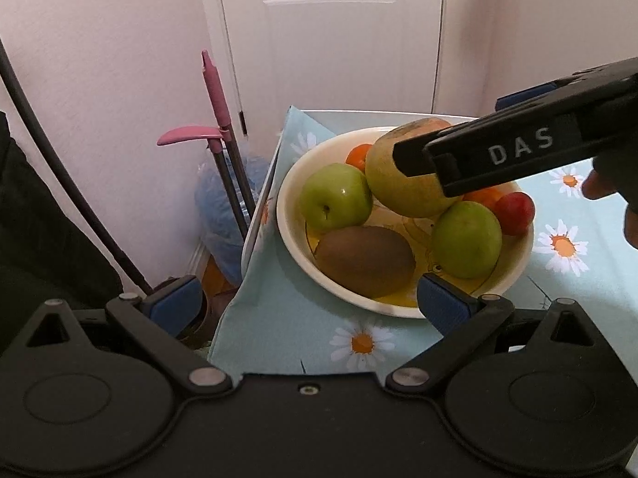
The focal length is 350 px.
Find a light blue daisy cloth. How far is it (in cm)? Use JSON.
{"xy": [283, 325], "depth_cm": 21.4}
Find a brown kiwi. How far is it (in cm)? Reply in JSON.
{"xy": [370, 260], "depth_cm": 20.4}
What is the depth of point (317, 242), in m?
0.228
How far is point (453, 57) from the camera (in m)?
1.060
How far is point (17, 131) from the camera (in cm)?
40.1
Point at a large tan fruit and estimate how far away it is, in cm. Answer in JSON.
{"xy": [408, 196], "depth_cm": 20.5}
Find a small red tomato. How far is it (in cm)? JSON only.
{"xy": [514, 208], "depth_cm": 20.9}
